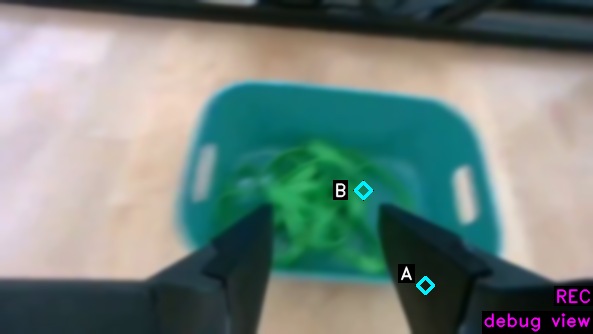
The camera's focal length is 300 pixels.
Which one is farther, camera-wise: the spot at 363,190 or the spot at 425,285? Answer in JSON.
{"answer": "spot at 363,190"}
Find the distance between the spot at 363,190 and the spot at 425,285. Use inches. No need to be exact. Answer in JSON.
{"answer_in": 5}
